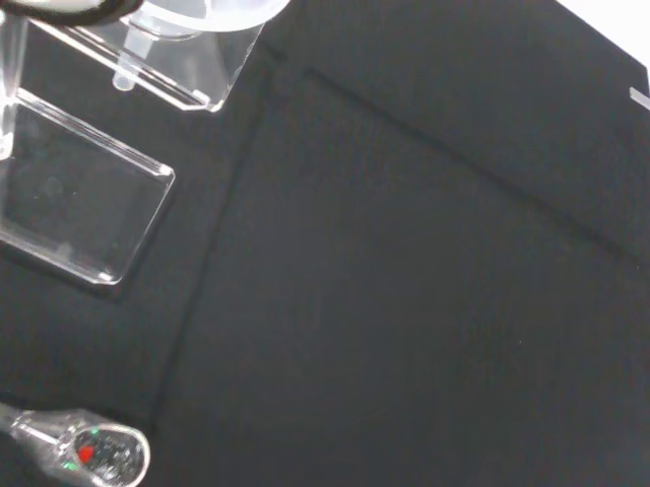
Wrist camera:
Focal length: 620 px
Point to a base plate, then give the depth in mm.
x=76, y=203, 396 mm

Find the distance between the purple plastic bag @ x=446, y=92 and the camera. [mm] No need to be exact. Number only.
no purple plastic bag visible

